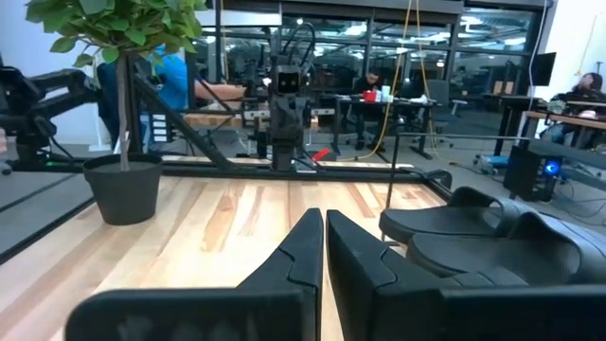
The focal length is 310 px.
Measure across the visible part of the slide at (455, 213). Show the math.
Actual size ≈ 18.4 cm
Opposite edges: (379, 218), (531, 209)
Size in pixels = sqrt((531 - 379)^2 + (218 - 209)^2) = 152 px
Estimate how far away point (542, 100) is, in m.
3.40
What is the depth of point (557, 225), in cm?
31.1
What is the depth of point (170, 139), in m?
1.83
